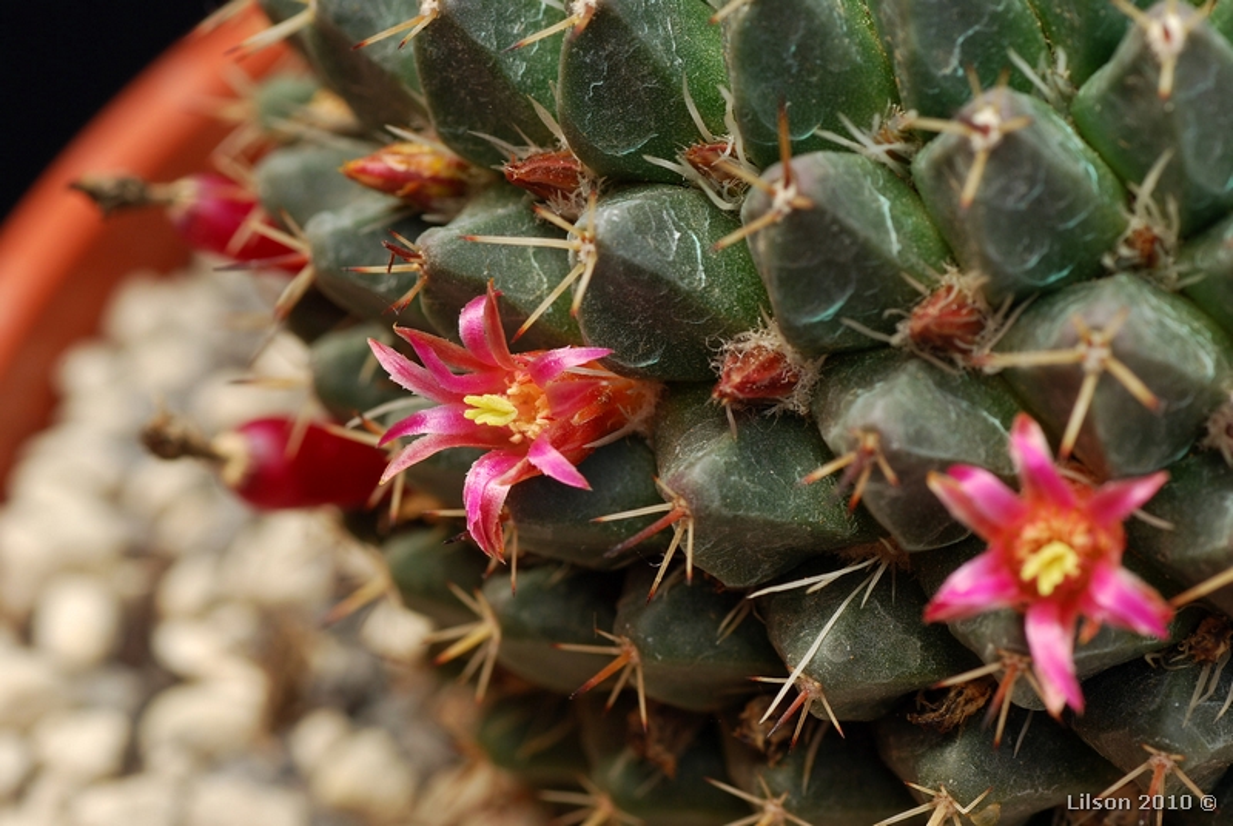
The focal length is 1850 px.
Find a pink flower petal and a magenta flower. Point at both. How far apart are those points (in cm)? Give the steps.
Pink flower petal: pixel (444, 426), depth ≈ 10.1 cm
Magenta flower: pixel (1048, 558), depth ≈ 8.8 cm
Gap across the image ≈ 3.1 cm
Depth gap = 10.1 - 8.8 = 1.3 cm
Total distance = sqrt(gap across the image^2 + depth gap^2) = sqrt(3.1^2 + 1.3^2) = 3.4 cm
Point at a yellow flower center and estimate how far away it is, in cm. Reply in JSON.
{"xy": [512, 410], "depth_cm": 10.0}
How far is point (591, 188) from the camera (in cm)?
10.6
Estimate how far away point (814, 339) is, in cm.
9.6
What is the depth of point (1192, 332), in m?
0.09
